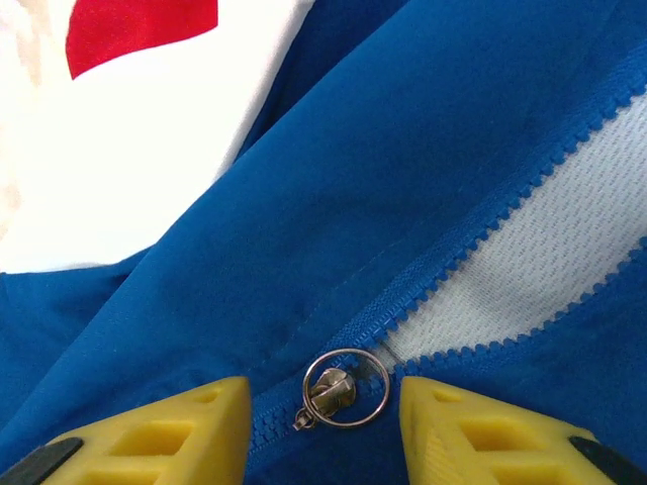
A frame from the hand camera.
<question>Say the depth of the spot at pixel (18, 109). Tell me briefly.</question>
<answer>About 17.6 cm from the camera.</answer>
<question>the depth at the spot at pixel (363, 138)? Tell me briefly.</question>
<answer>It's 8.6 cm away.</answer>
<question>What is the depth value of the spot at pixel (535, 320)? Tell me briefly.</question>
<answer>8.4 cm or so.</answer>
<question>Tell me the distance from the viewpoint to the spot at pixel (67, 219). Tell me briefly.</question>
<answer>Somewhere near 12.4 cm.</answer>
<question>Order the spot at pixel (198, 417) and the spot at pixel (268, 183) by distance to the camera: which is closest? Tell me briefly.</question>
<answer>It's the spot at pixel (198, 417).</answer>
